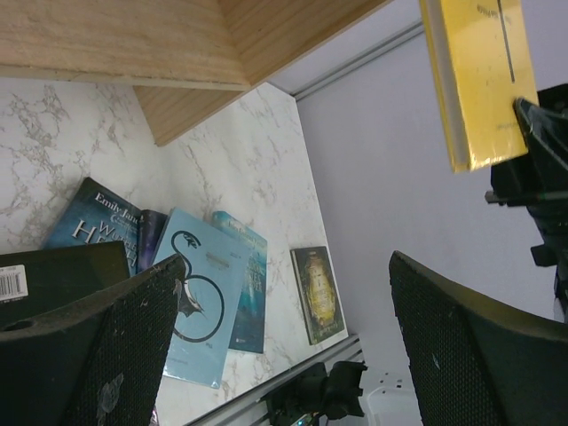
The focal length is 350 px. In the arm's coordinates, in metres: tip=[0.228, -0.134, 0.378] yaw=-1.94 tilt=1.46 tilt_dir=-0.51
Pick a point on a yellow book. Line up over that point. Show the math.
Yellow book: at (477, 44)
Where the gripper would land: (2, 346)
Gap right in the image ≈ 0.075 m
Gap up in the image ≈ 0.145 m
Image right, in the arm's axes = (cos(yaw), sin(yaw)) = (cos(-1.94), sin(-1.94)) = (-0.361, -0.933)
Image up, in the arm's axes = (-sin(yaw), cos(yaw)) = (0.933, -0.361)
Move = gap right × image right + gap up × image up = 0.075 × (-0.361, -0.933) + 0.145 × (0.933, -0.361) = (0.108, -0.122) m
Target = tip + move = (0.228, -0.134) + (0.108, -0.122) = (0.336, -0.256) m
Length of the move = √(0.108² + (-0.122)²) = 0.163 m
Lined up before the move (within 0.02 m)? 0.163 ≥ 0.02, so no
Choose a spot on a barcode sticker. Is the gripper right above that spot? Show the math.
Barcode sticker: at (12, 275)
Where the gripper would land: (2, 346)
Gap right in the image ≈ -0.025 m (as if seen from straight overhead; perspective puts the point's pixel right of the landing spot)
Gap up in the image ≈ 0.059 m
Image right, in the arm's axes = (cos(yaw), sin(yaw)) = (cos(-1.94), sin(-1.94)) = (-0.361, -0.933)
Image up, in the arm's axes = (-sin(yaw), cos(yaw)) = (0.933, -0.361)
Move = gap right × image right + gap up × image up = -0.025 × (-0.361, -0.933) + 0.059 × (0.933, -0.361) = (0.064, 0.002) m
Target = tip + move = (0.228, -0.134) + (0.064, 0.002) = (0.292, -0.132) m
Length of the move = √(0.064² + 0.002²) = 0.064 m
Lined up (within 0.02 m)? 0.064 ≥ 0.02, so no
